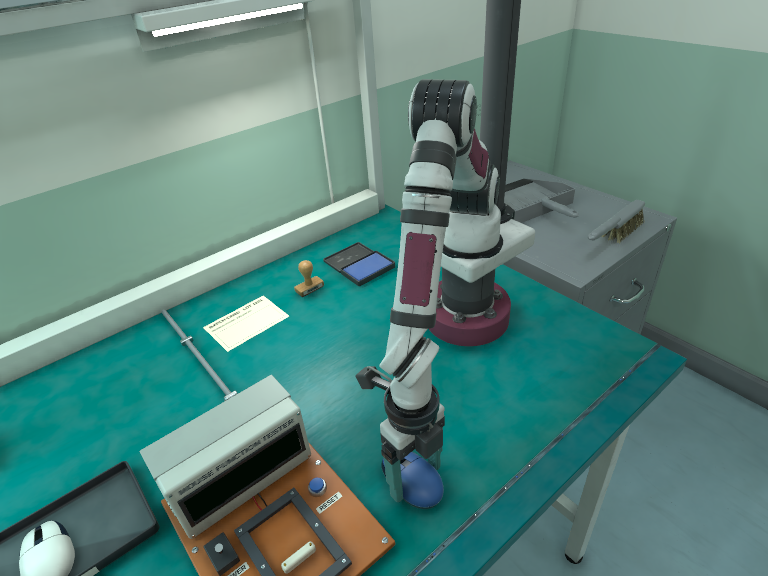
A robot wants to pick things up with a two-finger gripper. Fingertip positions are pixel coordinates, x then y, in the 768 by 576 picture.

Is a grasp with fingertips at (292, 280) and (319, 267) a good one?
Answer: Yes

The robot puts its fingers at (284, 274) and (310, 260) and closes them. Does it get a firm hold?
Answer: No

